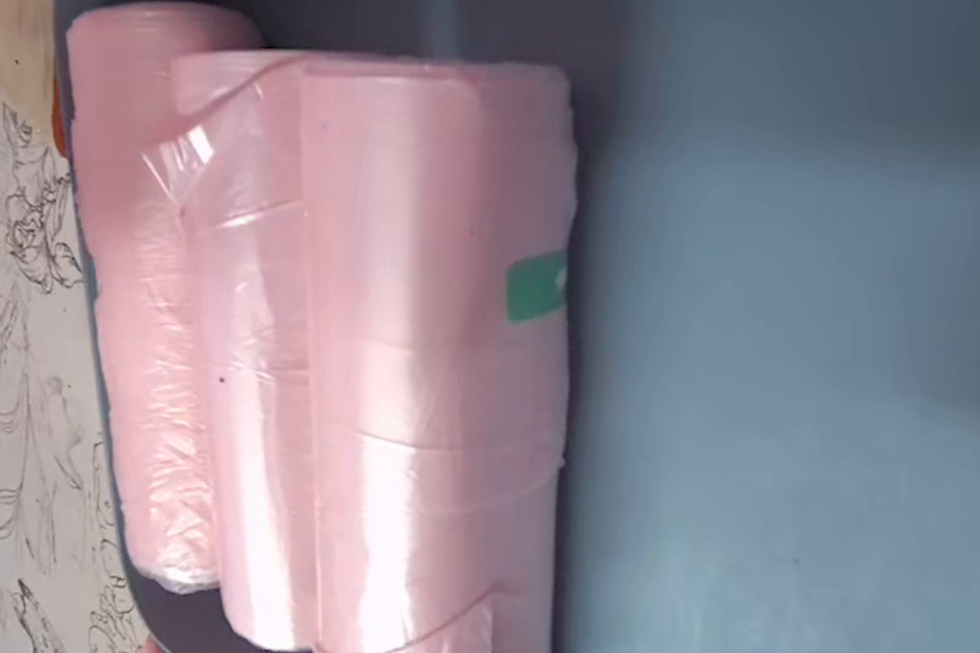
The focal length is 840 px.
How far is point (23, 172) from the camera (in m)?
0.373
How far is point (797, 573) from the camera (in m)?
0.147
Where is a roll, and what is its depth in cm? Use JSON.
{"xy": [440, 157], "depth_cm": 13.5}
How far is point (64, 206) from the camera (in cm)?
34.8
